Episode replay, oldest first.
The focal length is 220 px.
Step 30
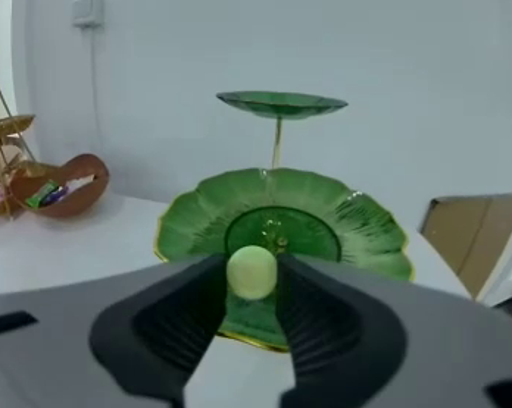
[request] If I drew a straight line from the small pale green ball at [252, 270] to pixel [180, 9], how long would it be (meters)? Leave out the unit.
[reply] 0.589
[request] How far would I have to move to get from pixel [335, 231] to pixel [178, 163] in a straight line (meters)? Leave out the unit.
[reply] 0.507
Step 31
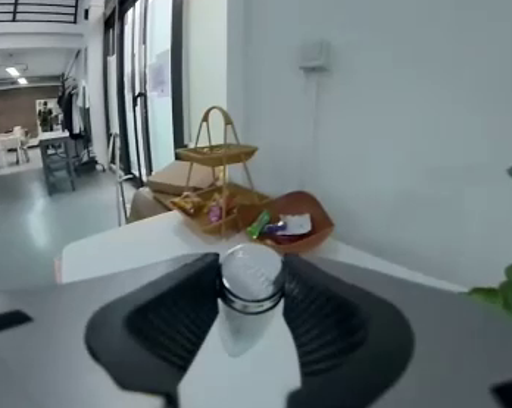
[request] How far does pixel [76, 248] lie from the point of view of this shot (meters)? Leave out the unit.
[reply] 0.510
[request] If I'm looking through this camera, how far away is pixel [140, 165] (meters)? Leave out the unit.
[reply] 2.503
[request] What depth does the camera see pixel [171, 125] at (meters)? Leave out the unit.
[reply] 1.786
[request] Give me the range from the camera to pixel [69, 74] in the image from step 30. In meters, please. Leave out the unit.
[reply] 0.465
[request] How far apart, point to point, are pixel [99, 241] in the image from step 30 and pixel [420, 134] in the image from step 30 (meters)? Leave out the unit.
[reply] 0.834
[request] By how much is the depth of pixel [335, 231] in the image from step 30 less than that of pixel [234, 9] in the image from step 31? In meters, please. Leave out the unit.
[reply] 0.406
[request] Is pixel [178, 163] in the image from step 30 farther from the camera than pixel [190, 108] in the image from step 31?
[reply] No
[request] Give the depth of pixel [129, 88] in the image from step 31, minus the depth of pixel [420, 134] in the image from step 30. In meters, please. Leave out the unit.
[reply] 1.696
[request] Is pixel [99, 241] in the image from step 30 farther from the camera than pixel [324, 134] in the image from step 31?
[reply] No
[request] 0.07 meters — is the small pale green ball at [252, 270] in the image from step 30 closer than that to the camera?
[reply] No
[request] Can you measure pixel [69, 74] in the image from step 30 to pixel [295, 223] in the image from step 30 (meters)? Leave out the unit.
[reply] 0.748
